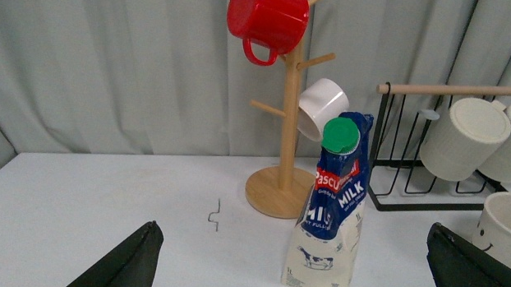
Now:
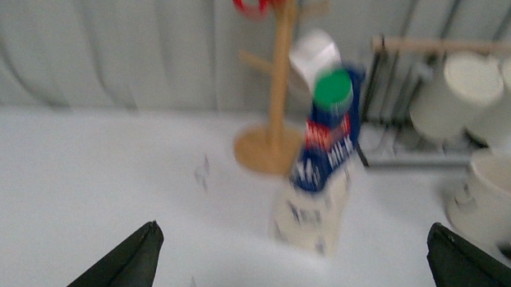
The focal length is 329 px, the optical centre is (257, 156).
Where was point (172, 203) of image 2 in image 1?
[185, 246]
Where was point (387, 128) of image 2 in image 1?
[399, 171]
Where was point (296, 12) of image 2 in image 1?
[305, 63]
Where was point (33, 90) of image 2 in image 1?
[57, 136]
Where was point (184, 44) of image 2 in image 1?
[199, 93]
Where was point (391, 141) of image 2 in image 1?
[403, 185]
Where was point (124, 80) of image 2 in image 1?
[142, 126]
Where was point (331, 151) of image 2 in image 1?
[342, 194]
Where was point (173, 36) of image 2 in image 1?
[189, 86]
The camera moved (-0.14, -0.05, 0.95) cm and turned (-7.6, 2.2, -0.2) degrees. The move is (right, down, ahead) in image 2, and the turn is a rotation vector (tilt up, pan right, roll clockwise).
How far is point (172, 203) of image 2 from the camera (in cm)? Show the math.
In image 1: (185, 246)
Lens distortion: small
With the camera's turn undone = (185, 246) rotated by (7.6, -2.2, 0.2) degrees = (174, 201)
Parallax in x = 174 - 172 = 2 px, too small to triangulate
Estimated depth: about 43.5 cm
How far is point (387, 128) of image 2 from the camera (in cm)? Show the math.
In image 1: (399, 171)
Lens distortion: small
With the camera's turn undone = (399, 171) rotated by (7.6, -2.2, 0.2) degrees = (385, 128)
Parallax in x = 385 - 387 = -2 px, too small to triangulate
Estimated depth: about 59.9 cm
